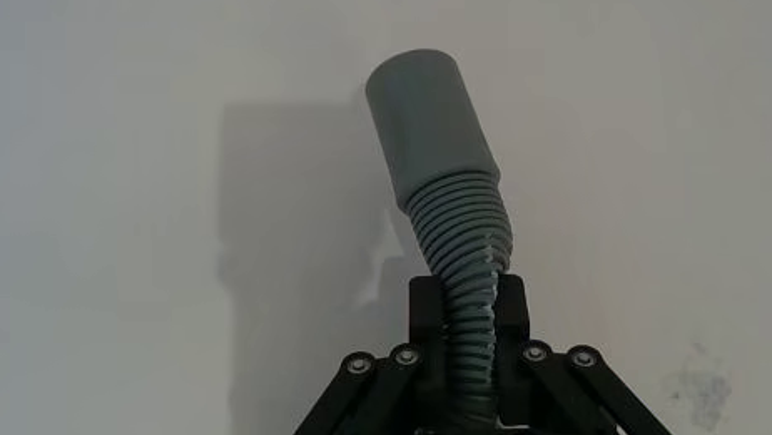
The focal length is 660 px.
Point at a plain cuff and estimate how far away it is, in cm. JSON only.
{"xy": [428, 117], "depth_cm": 18.4}
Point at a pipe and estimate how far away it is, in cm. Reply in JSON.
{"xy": [463, 236], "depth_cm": 17.3}
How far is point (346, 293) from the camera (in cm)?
20.4
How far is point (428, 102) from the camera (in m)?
0.185
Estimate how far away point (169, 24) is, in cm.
24.9
